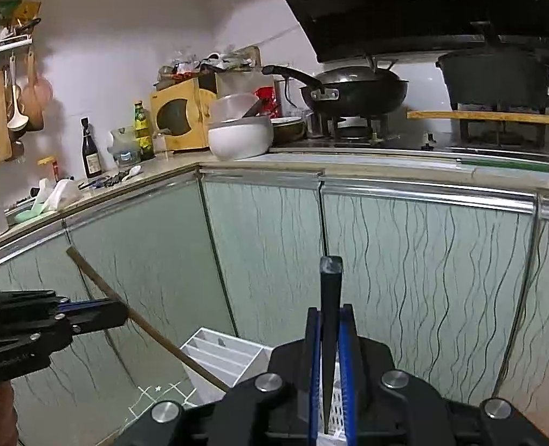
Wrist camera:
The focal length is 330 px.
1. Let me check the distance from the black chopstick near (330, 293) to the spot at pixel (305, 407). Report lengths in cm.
approx 4.0 centimetres
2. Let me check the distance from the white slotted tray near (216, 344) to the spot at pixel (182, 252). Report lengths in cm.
approx 65.0 centimetres
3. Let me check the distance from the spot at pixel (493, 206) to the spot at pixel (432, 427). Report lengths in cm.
approx 53.8 centimetres
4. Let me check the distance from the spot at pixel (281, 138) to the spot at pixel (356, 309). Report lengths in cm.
approx 55.2 centimetres
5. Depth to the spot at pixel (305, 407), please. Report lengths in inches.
2.7 inches or so.
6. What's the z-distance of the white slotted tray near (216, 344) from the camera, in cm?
Close to 40.1 centimetres.
